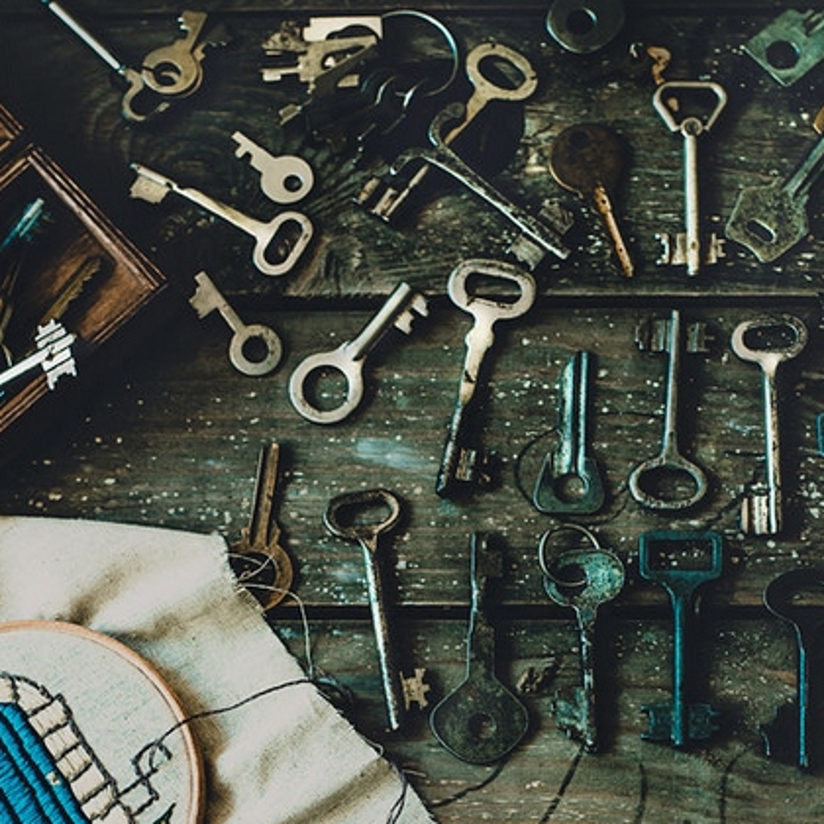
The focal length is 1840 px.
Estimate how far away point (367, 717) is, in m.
0.558
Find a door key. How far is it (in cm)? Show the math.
Pixel: (481, 691)
Edge pixels: (479, 762), (483, 534)
Size in pixels = √((483 - 479)² + (762 - 534)²) = 228 px
Physical size ≈ 6.8 cm
Distance = focal length × physical size / size in pixels = 1840 × 6.8 / 228 = 54.9 cm
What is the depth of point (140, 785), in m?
0.546
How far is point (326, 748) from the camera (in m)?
0.551
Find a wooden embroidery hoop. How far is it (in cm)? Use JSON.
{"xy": [120, 766], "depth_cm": 54.8}
